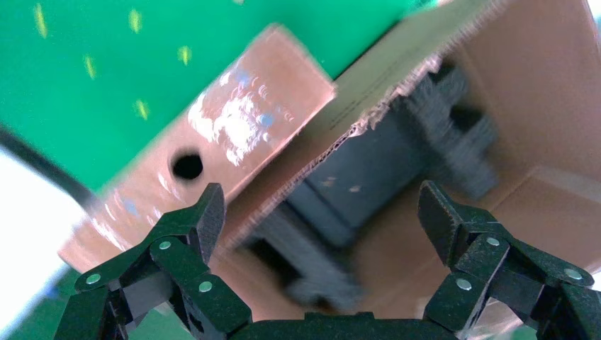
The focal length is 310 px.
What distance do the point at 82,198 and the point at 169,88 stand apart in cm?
19.1

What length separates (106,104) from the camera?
36.9cm

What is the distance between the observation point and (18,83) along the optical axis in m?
0.351

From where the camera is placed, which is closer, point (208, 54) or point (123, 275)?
point (123, 275)

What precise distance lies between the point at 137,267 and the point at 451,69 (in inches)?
16.03

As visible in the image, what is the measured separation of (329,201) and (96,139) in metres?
0.320

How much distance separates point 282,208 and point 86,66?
0.287m

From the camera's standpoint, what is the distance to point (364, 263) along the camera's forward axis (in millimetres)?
486

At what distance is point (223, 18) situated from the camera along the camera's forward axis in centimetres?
35.3

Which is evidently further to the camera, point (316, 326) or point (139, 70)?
point (139, 70)

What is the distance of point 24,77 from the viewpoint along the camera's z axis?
0.350 metres

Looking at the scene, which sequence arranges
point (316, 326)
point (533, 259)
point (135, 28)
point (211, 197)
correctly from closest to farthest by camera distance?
point (316, 326) < point (533, 259) < point (211, 197) < point (135, 28)

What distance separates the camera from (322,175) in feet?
1.498

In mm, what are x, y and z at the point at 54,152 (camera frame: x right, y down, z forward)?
(-307, -26, 379)

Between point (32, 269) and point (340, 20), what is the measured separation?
0.537 metres

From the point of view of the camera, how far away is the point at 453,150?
1.387ft

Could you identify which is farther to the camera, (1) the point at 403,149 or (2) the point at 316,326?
(1) the point at 403,149

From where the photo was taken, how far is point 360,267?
0.486 m

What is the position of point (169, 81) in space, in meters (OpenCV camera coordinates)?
(-0.159, -0.111, 0.369)

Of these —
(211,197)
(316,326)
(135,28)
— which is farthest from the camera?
(135,28)

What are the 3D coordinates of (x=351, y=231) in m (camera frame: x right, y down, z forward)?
(0.078, 0.093, 0.490)

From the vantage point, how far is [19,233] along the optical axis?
1.348 feet

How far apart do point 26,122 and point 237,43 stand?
268 mm
